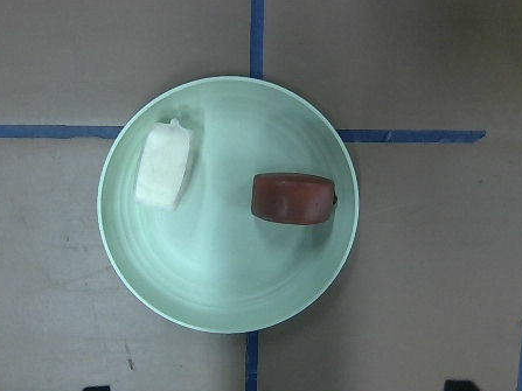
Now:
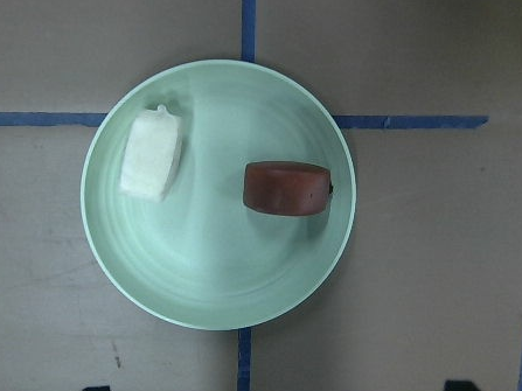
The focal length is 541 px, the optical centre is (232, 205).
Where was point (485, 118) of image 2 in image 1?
[482, 133]
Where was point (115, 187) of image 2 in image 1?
[129, 196]
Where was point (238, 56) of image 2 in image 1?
[247, 73]
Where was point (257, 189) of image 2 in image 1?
[265, 199]
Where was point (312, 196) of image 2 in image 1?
[317, 206]
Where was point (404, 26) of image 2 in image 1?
[405, 44]
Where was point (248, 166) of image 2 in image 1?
[256, 177]
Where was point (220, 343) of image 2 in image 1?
[228, 346]
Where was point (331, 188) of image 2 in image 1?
[335, 198]
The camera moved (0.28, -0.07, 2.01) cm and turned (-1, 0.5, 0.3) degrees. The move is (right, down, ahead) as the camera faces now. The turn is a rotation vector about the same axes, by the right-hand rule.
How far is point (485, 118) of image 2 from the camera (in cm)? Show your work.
Match in image 1: (482, 133)
Lens distortion: small
Without the rotation = (482, 133) rotated by (1, -0.5, -0.3) degrees = (477, 122)
Parallax in x = 477 - 485 = -8 px, too small to triangulate
Estimated depth ≈ 41.8 cm
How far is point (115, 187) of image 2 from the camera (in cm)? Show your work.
Match in image 1: (129, 196)
Lens distortion: small
Without the rotation = (129, 196) rotated by (1, -0.5, -0.3) degrees = (124, 187)
Parallax in x = 124 - 115 = 9 px, too small to triangulate
Estimated depth ≈ 40.7 cm
